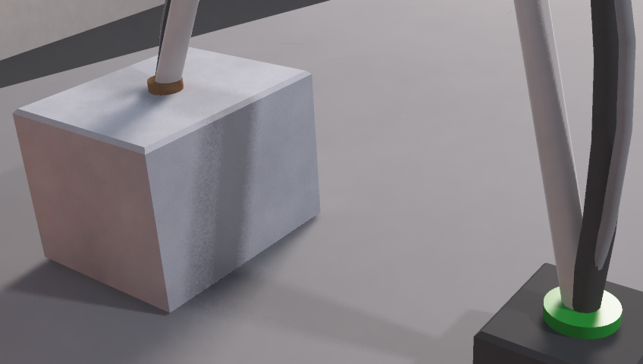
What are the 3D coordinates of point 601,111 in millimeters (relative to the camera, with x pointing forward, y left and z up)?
(297, -94, 24)

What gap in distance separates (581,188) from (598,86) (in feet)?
0.626

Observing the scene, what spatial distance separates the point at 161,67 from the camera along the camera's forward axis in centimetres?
40.7

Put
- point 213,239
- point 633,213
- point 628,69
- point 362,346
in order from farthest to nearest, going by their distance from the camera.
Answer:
1. point 633,213
2. point 213,239
3. point 362,346
4. point 628,69

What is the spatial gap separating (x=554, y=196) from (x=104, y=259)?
0.206 m

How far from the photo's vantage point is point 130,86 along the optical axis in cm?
42.3

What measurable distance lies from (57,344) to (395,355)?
0.471 ft

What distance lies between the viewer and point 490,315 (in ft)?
1.239

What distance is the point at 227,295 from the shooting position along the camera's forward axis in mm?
403

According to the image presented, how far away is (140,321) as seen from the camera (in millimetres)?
388

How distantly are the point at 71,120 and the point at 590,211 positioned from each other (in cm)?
22.2

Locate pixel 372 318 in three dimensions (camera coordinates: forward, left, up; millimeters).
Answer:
(380, -22, -59)

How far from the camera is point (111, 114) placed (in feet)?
1.286

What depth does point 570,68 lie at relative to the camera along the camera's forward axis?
2.123ft

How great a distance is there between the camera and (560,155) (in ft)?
1.034

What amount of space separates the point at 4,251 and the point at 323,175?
17.8cm

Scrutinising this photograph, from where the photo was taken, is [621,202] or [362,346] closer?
[362,346]

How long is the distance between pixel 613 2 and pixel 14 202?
1.146ft

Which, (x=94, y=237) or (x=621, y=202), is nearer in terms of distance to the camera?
(x=94, y=237)

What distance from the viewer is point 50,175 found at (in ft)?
1.332

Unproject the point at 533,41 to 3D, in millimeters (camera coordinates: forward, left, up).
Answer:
(314, -75, 50)

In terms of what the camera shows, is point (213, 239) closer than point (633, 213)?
Yes

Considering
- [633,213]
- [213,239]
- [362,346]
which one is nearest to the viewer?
[362,346]
